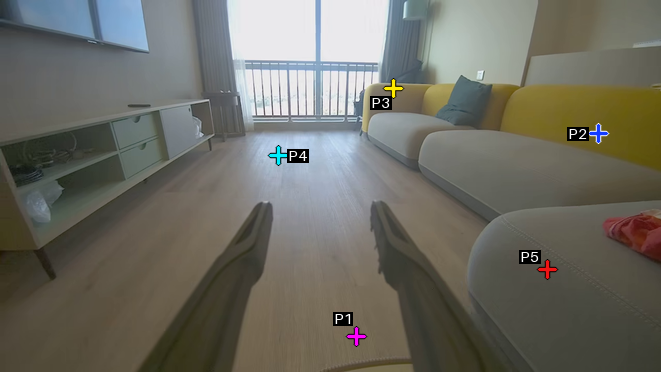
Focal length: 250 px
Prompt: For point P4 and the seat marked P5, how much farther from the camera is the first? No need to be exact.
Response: Point P4 is 1.9 meters farther back.

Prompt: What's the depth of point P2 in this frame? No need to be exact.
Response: Maybe 1.1 meters.

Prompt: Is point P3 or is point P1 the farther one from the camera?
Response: I'd go with point P3.

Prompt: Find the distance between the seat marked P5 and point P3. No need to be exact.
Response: The distance is about 2.6 meters.

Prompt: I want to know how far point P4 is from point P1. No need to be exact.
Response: My estimate is 1.9 meters.

